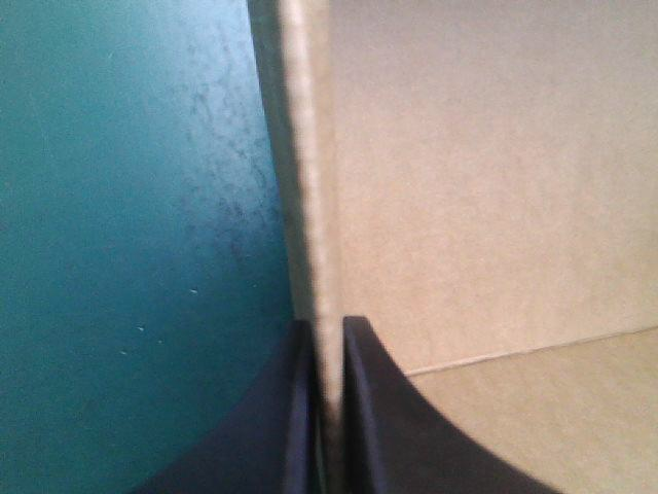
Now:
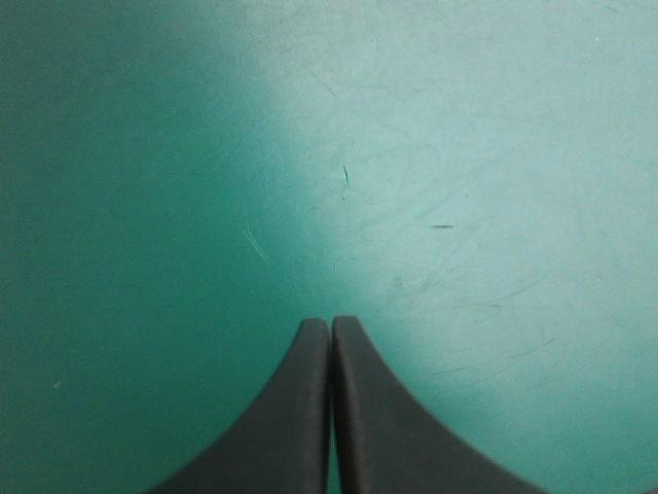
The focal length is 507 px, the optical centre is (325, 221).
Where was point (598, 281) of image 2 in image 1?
out of view
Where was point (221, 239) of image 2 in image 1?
out of view
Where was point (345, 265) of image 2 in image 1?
out of view
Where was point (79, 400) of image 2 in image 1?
out of view
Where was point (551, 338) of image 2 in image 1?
out of view
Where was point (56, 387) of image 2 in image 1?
out of view
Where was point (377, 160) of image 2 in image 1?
out of view
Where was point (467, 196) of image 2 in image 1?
out of view
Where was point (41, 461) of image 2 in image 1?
out of view
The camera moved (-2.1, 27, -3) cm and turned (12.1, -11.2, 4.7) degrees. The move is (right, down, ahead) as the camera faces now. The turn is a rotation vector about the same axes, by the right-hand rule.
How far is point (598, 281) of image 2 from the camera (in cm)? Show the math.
Match in image 1: out of view, so can't triangulate
Depth by eye ≈ 21.8 cm
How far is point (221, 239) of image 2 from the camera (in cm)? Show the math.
Match in image 1: out of view, so can't triangulate
Depth by eye ≈ 23.6 cm
